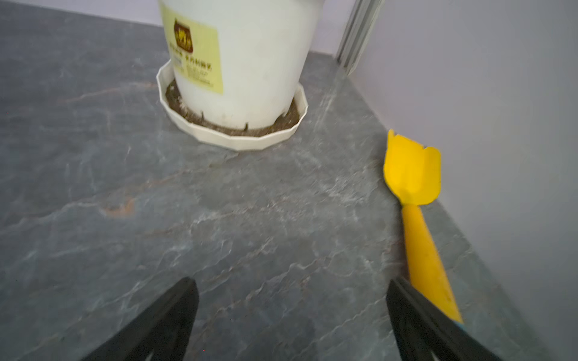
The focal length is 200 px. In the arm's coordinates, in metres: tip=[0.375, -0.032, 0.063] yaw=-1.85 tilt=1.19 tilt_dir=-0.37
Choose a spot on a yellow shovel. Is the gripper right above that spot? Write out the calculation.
Yellow shovel: pixel (412, 174)
Where the gripper would land: (274, 310)
Error right in the picture ≈ 0.154 m
Error up in the picture ≈ 0.133 m
Picture right, in the arm's axes = (cos(yaw), sin(yaw)) = (cos(-1.85), sin(-1.85)) = (-0.276, -0.961)
Picture up, in the arm's axes = (-sin(yaw), cos(yaw)) = (0.961, -0.276)
Move = error right * picture right + error up * picture up = 0.154 * (-0.276, -0.961) + 0.133 * (0.961, -0.276) = (0.085, -0.185) m
New position = tip + move = (0.375, -0.032) + (0.085, -0.185) = (0.460, -0.217) m
Length of the move = sqrt(0.085^2 + (-0.185)^2) = 0.204 m
Lined up (within 0.02 m)? 0.204 >= 0.02, so no
